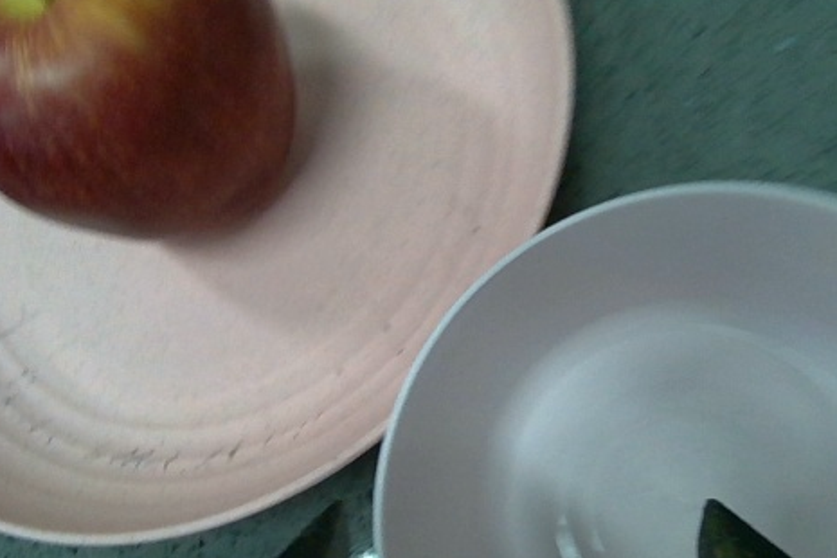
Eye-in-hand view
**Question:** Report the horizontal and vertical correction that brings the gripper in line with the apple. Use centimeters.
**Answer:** 7.8 cm to the left, 4.8 cm up

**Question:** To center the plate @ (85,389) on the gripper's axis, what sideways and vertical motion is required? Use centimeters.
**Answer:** 11.6 cm to the left, 4.3 cm down

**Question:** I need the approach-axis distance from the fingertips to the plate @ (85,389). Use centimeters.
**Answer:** 10.0 cm

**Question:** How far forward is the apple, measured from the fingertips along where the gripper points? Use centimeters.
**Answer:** 7.8 cm

